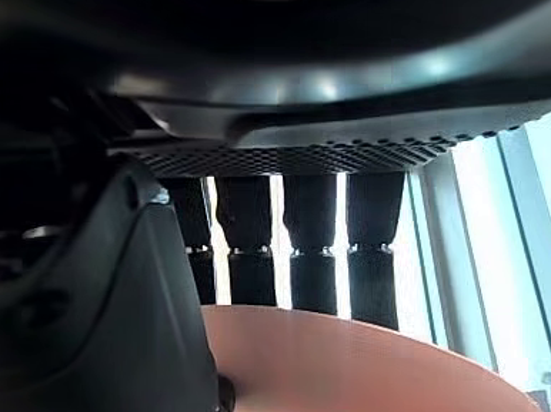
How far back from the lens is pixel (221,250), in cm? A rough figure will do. 14
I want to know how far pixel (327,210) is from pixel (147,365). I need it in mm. 74
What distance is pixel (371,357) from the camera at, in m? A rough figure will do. 0.11
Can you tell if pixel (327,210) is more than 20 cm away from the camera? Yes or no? No.
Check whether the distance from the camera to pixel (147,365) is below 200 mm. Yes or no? Yes.
